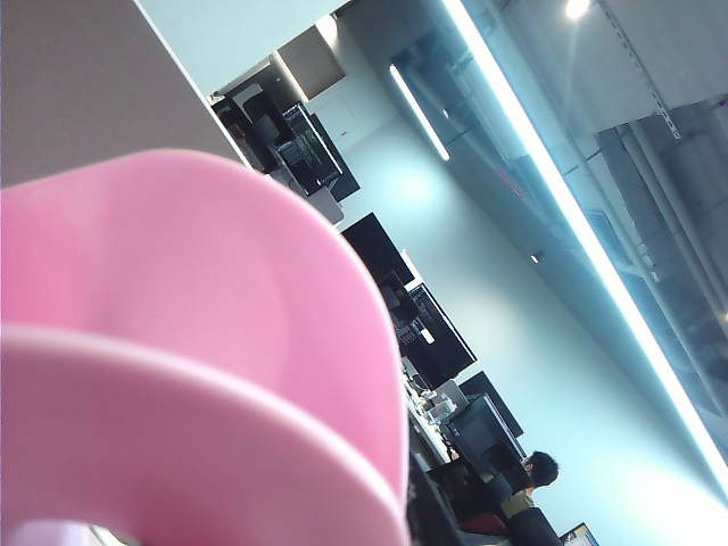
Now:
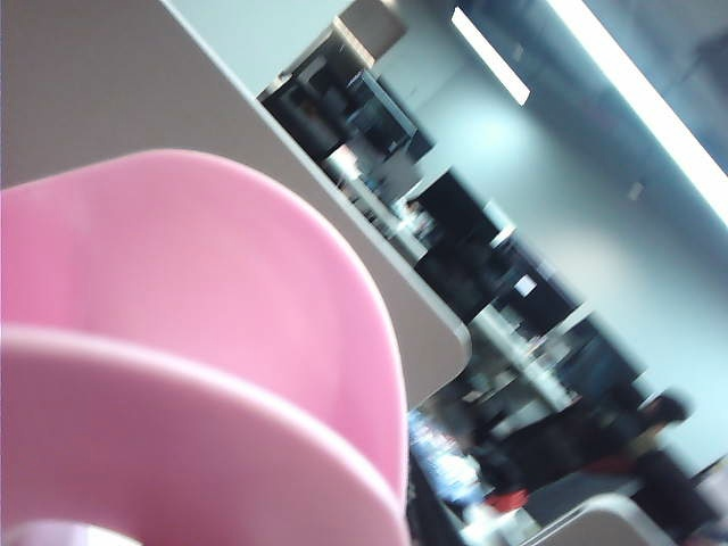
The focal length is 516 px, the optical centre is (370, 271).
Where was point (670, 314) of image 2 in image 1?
[553, 376]
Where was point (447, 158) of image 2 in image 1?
[368, 204]
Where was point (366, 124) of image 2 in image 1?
[297, 156]
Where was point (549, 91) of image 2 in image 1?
[468, 156]
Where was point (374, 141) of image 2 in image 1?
[300, 175]
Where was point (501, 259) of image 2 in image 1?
[410, 306]
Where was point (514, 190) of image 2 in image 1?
[427, 242]
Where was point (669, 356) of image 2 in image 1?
[549, 416]
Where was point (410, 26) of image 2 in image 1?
[347, 71]
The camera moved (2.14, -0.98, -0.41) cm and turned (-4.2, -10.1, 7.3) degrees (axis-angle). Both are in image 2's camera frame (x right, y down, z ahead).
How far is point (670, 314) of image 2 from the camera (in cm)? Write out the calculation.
Match in image 1: (553, 376)
Lens distortion: small
With the camera's turn undone = (553, 376) rotated by (4.2, 10.1, -7.3) degrees = (671, 313)
Parallax in x = 671 − 670 = 1 px, too small to triangulate
Estimated depth ≈ 461.6 cm
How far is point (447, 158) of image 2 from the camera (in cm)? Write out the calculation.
Match in image 1: (368, 204)
Lens distortion: small
With the camera's turn undone = (368, 204) rotated by (4.2, 10.1, -7.3) degrees = (449, 159)
Parallax in x = 449 − 447 = 2 px, too small to triangulate
Estimated depth ≈ 576.4 cm
